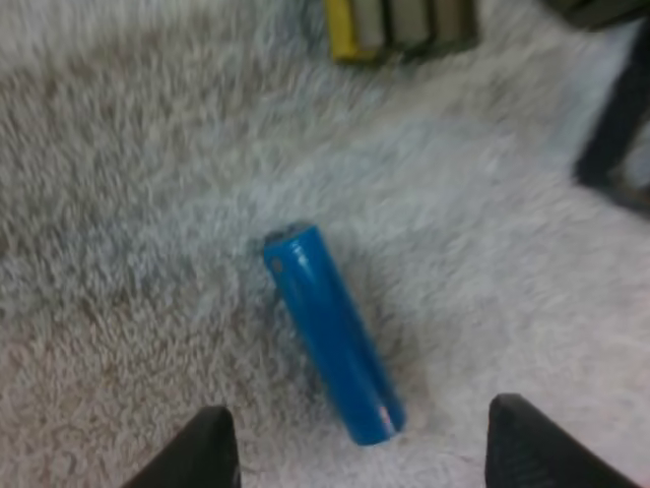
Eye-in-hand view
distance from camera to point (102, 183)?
16.3 cm
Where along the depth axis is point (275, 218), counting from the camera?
17.1 cm
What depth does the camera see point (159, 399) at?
17.2 cm
